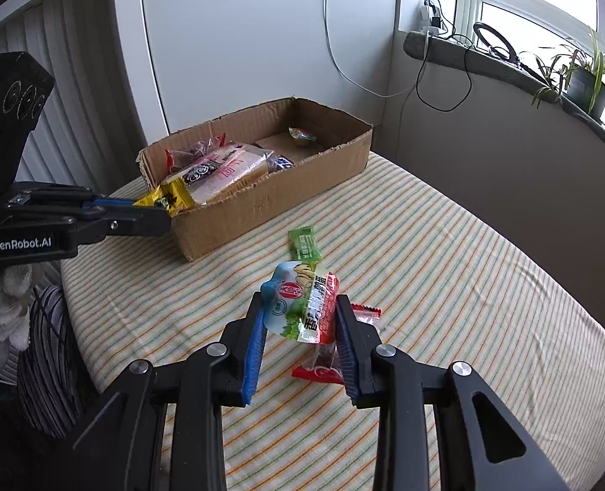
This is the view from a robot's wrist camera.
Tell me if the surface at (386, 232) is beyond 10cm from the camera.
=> Yes.
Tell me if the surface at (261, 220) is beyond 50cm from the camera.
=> No.
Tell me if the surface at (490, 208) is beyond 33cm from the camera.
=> Yes.
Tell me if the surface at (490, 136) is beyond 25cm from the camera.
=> Yes.
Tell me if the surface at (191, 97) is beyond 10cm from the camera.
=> Yes.
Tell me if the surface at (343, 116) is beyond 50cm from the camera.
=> No.
